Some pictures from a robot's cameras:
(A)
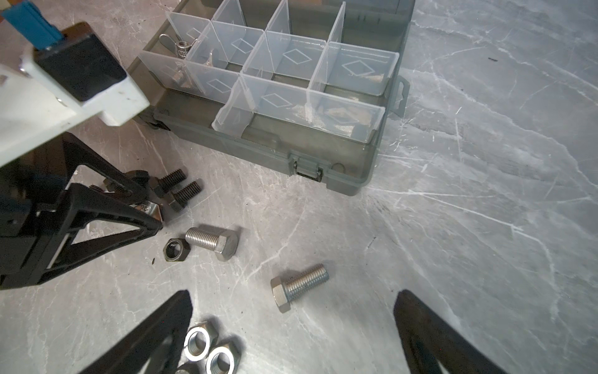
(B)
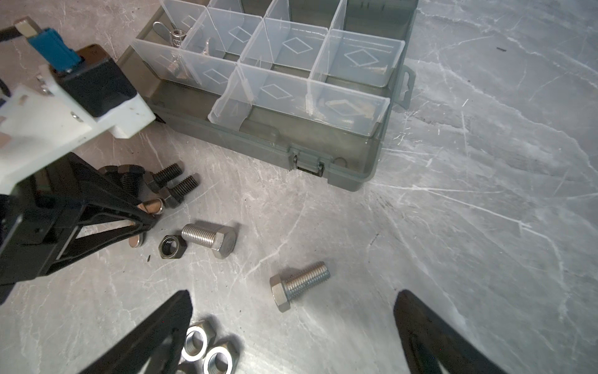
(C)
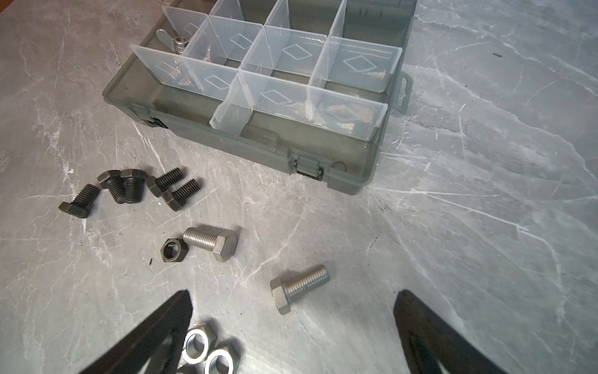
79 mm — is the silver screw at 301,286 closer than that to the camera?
No

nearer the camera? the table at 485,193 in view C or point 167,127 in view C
The table at 485,193 in view C

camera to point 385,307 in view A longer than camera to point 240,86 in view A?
No

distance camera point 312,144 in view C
Around 237 mm

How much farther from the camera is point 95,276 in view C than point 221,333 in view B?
31 mm

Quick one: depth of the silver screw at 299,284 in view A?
Around 181 mm

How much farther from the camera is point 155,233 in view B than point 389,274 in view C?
31 mm

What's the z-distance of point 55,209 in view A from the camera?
Around 133 mm

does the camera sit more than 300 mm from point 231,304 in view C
No

